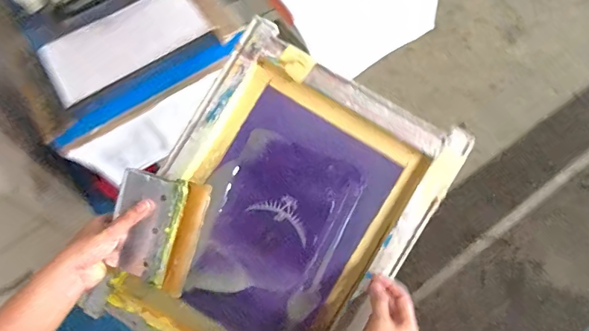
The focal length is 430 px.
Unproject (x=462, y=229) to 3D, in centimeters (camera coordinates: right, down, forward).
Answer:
(64.4, 24.5, 159.4)

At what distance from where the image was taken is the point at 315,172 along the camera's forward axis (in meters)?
0.654

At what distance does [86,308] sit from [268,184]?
1.064ft

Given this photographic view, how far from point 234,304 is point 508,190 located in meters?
1.325

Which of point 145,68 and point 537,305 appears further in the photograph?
point 537,305

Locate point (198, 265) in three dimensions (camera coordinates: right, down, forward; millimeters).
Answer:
(-143, 152, 657)

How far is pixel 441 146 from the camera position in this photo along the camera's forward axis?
0.611 m

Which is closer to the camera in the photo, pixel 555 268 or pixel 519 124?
pixel 555 268

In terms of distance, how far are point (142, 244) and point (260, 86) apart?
28.7 cm

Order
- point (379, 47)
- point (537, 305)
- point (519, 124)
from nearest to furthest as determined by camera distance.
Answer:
point (379, 47), point (537, 305), point (519, 124)

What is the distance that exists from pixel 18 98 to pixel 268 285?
1.186 metres

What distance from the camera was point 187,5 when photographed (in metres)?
0.879

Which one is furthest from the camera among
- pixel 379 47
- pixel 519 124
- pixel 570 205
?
pixel 519 124

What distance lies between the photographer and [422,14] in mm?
1156

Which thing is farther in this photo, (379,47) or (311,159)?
(379,47)

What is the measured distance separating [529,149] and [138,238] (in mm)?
1556

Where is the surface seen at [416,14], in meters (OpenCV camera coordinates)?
(0.328, -0.400, 1.155)

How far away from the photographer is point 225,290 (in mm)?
652

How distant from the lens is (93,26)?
899 millimetres

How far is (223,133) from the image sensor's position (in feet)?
2.227

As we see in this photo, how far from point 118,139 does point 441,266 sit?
1169mm

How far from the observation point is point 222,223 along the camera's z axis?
0.662 meters

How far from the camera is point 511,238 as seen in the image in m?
1.479
